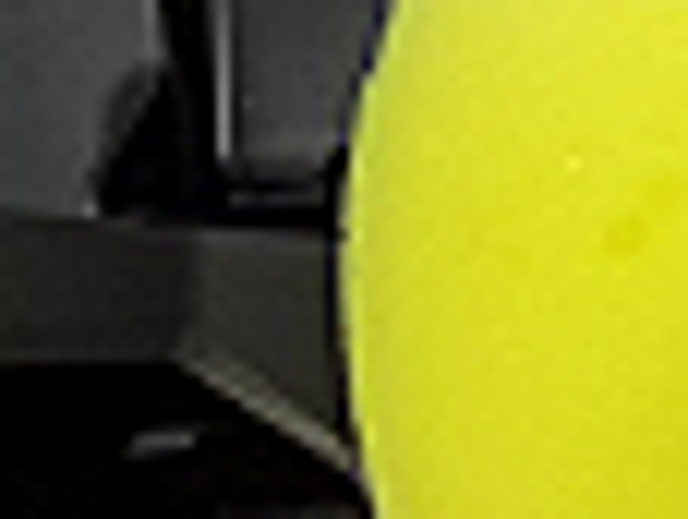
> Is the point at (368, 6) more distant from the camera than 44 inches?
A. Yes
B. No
B.
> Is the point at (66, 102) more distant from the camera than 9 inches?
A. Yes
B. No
A.
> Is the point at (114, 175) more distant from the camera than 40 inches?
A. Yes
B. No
B.
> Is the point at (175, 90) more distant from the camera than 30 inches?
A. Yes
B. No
B.
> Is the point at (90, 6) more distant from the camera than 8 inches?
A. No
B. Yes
B.
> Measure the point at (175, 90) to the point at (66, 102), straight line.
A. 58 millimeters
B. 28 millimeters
A.
